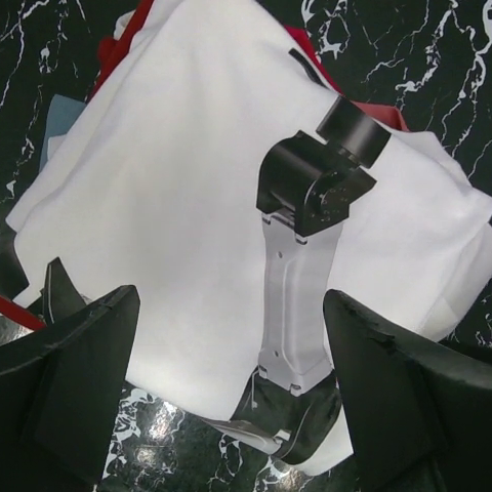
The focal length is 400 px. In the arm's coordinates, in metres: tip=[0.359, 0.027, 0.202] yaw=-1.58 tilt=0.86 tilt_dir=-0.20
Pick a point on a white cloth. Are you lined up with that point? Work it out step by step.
White cloth: at (142, 200)
Where the gripper would land, going straight down: (203, 281)
Offset right in the picture ≈ -0.032 m
Offset up in the picture ≈ 0.044 m
Picture right, in the arm's axes = (cos(yaw), sin(yaw)) = (cos(-1.58), sin(-1.58)) = (-0.009, -1.000)
Picture up, in the arm's axes = (-sin(yaw), cos(yaw)) = (1.000, -0.009)
Move = offset right · picture right + offset up · picture up = -0.032 · (-0.009, -1.000) + 0.044 · (1.000, -0.009) = (0.044, 0.032) m
Goal = tip + move = (0.359, 0.027) + (0.044, 0.032) = (0.403, 0.059) m
Length of the move = √(0.044² + 0.032²) = 0.054 m
Lined up (within 0.02 m)? 0.054 ≥ 0.02, so no
